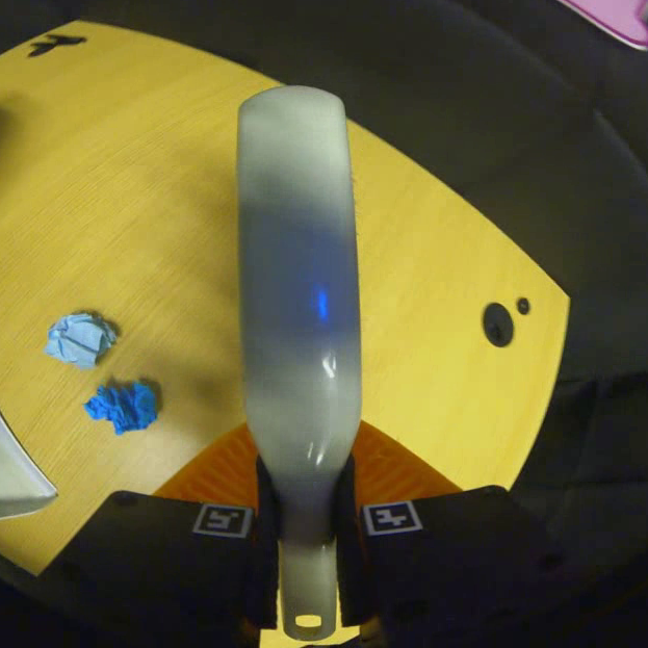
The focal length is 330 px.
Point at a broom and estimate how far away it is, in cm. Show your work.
Location: (296, 284)
Edges: (242, 364), (361, 360)
Size in the image = √((361 - 242)² + (364 - 360)²) = 119 px
Physical size ≈ 3.2 cm
Distance from the camera = focal length × physical size / size in the image = 330 × 3.2 / 119 = 8.9 cm
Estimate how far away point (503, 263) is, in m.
0.360
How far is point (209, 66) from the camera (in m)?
0.350
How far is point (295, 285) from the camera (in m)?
0.081
